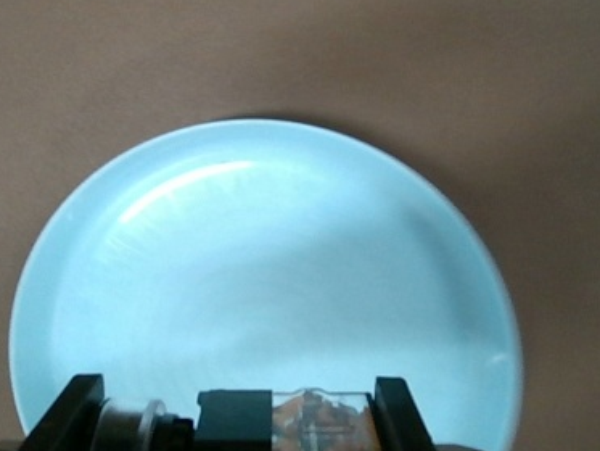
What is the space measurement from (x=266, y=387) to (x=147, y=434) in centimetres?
11.3

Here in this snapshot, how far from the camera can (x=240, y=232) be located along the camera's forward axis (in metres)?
0.230

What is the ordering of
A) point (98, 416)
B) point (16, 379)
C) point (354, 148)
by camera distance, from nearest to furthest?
point (98, 416)
point (354, 148)
point (16, 379)

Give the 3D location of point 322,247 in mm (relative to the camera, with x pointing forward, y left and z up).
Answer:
(230, -8, -8)

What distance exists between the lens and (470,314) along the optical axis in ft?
0.756

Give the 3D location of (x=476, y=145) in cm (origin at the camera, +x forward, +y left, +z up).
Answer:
(22.8, -6.4, 2.9)

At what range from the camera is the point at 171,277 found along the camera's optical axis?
0.235m

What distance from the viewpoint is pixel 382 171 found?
8.55 inches

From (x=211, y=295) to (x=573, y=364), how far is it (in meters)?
0.140

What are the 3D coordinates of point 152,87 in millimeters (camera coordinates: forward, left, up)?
(229, 55, 52)

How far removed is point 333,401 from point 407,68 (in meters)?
0.127

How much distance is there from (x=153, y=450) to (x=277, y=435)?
0.086 ft

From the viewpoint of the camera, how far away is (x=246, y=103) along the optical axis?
0.229 meters

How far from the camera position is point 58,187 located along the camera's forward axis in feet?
0.783

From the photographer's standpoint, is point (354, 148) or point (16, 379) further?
point (16, 379)

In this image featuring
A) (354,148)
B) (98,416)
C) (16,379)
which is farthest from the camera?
(16,379)

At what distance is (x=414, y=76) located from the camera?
0.224 meters

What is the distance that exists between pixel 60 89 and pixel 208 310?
101mm

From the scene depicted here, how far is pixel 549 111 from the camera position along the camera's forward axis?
0.738ft

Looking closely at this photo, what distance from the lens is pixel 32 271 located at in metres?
0.226

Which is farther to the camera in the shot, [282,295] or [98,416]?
[282,295]

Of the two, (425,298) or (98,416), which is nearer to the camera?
(98,416)

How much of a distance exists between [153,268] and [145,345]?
0.031 metres
